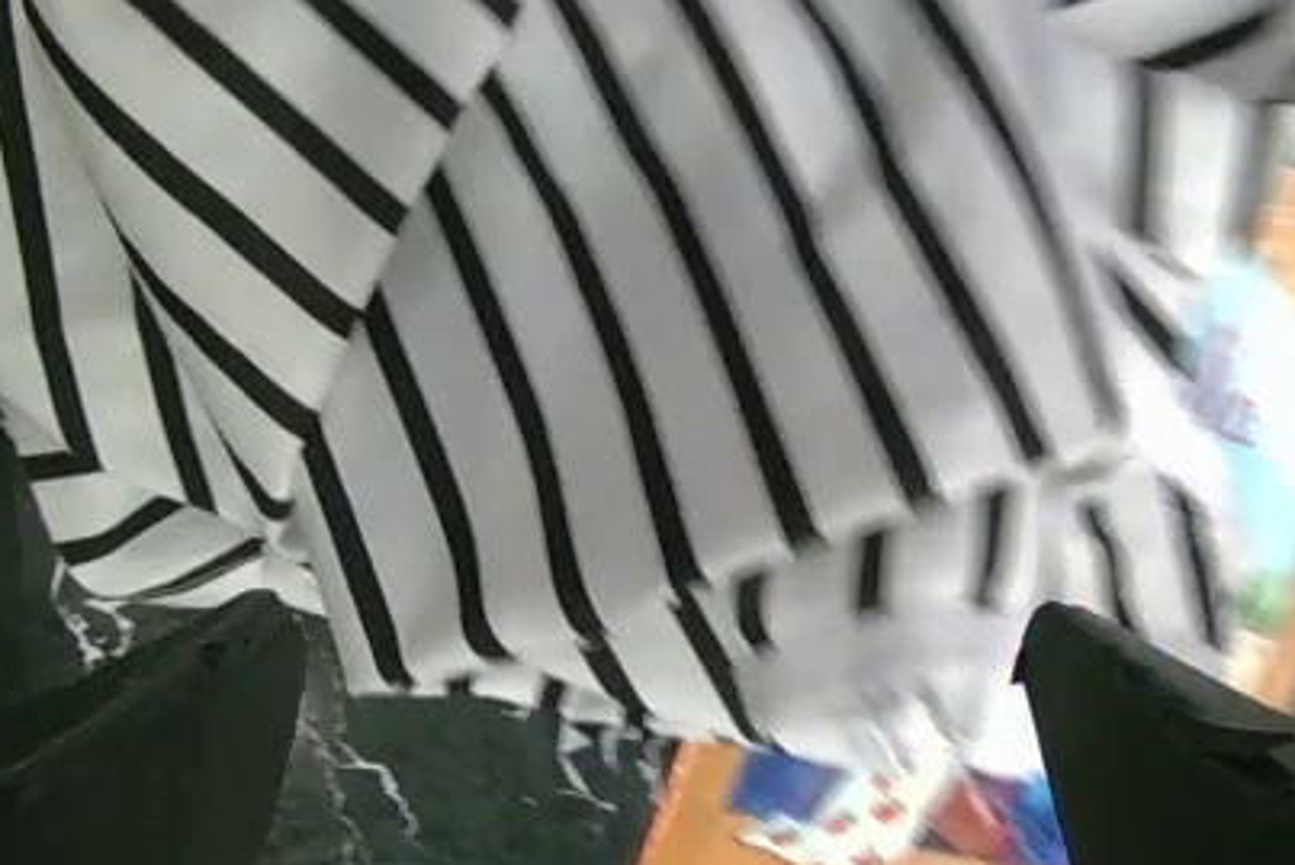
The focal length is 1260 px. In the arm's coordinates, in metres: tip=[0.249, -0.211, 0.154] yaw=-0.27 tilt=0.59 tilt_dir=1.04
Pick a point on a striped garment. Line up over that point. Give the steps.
Striped garment: at (618, 172)
Where the gripper would land: (618, 497)
Gap right in the image ≈ 0.004 m
Gap up in the image ≈ 0.048 m
Image right, in the arm's axes = (cos(yaw), sin(yaw)) = (cos(-0.27), sin(-0.27)) = (0.964, -0.267)
Image up, in the arm's axes = (-sin(yaw), cos(yaw)) = (0.267, 0.964)
Move = gap right · image right + gap up · image up = 0.004 · (0.964, -0.267) + 0.048 · (0.267, 0.964) = (0.017, 0.045) m
Target = tip + move = (0.249, -0.211) + (0.017, 0.045) = (0.266, -0.166) m
Length of the move = √(0.017² + 0.045²) = 0.048 m
Lined up before moving (within 0.02 m)? 0.048 ≥ 0.02, so no
